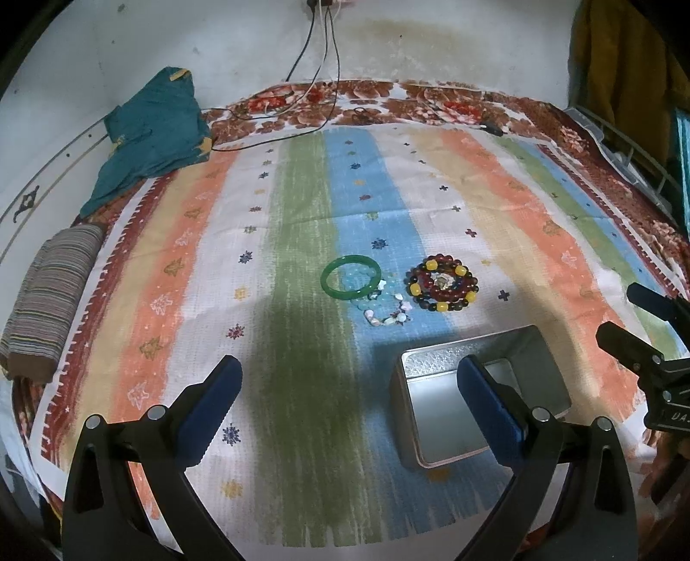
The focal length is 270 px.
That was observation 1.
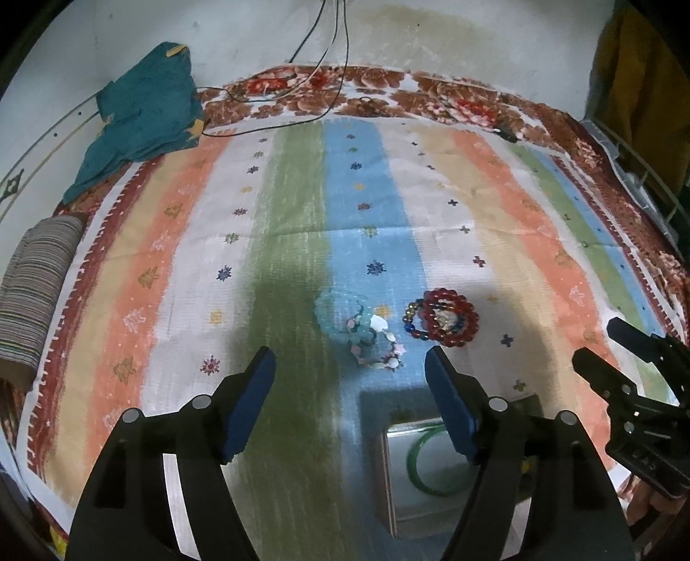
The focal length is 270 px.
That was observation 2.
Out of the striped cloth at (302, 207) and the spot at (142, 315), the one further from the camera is the striped cloth at (302, 207).
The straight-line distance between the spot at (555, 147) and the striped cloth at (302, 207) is 0.93 meters.
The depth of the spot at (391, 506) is 0.13 meters.
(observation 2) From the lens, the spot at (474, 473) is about 0.19 meters away.
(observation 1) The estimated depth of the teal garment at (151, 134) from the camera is 0.54 meters.
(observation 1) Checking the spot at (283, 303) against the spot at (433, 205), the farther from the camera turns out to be the spot at (433, 205).
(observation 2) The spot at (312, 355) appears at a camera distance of 0.25 meters.
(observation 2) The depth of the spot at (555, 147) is 0.64 meters.
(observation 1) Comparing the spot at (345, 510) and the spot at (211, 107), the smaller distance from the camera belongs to the spot at (345, 510).
